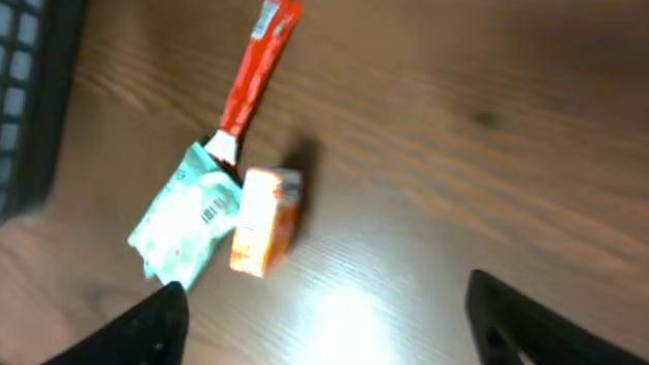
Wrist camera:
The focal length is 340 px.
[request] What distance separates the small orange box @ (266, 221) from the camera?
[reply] It's roughly 9.1 inches from the lens.
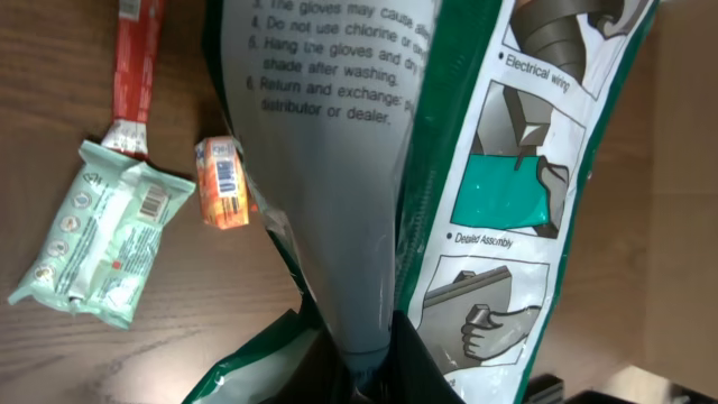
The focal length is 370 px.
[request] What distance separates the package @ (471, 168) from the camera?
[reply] It's roughly 3.6 inches from the lens.
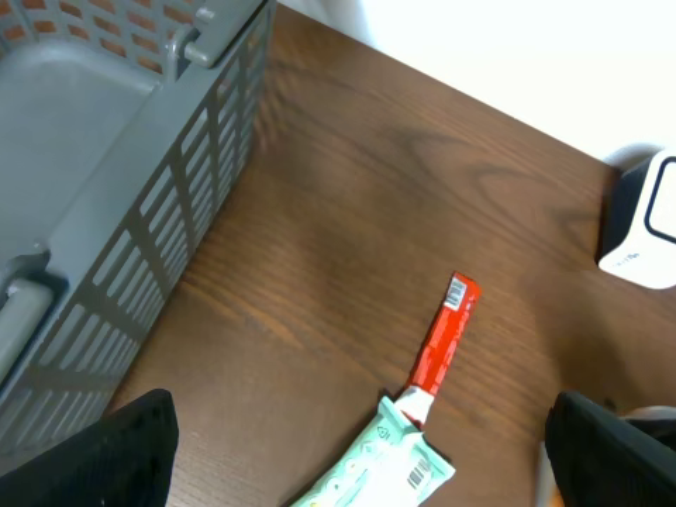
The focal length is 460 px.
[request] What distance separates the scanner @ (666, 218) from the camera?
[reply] It's roughly 17.4 inches from the lens.
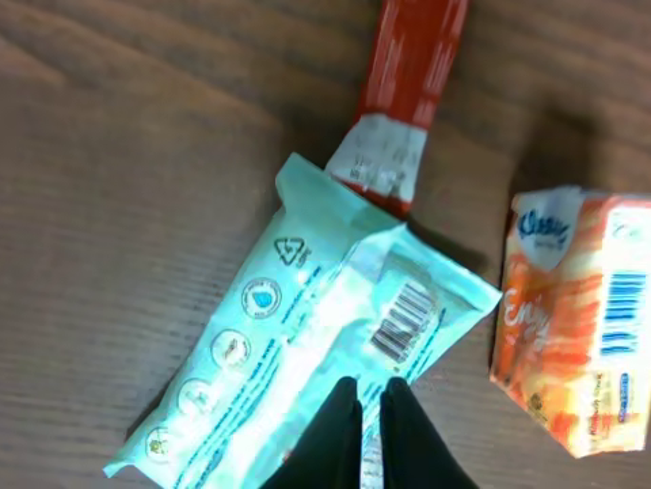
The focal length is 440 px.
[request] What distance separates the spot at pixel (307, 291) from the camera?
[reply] It's roughly 5.4 inches from the lens.
